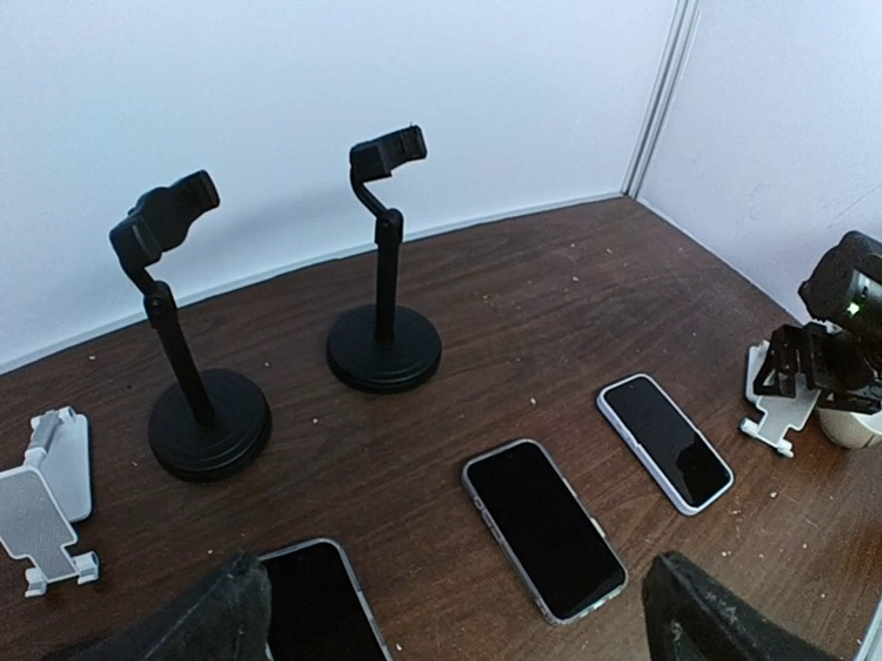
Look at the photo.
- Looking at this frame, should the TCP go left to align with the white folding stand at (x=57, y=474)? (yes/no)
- yes
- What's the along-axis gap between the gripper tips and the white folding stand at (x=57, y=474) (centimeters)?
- 14.9 centimeters
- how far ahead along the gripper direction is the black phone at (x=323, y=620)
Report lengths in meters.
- 0.098 meters
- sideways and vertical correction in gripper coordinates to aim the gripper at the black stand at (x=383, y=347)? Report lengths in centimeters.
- left: 7.0 centimeters; down: 9.5 centimeters
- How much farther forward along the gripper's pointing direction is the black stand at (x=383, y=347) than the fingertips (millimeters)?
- 331 millimeters
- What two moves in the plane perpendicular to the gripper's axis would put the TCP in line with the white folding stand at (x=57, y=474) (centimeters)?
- left: 34.3 centimeters; down: 13.4 centimeters
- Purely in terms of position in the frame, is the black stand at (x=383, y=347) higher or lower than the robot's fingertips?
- higher
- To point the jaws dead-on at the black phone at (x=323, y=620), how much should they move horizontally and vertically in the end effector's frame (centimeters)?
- left: 8.8 centimeters; down: 18.5 centimeters
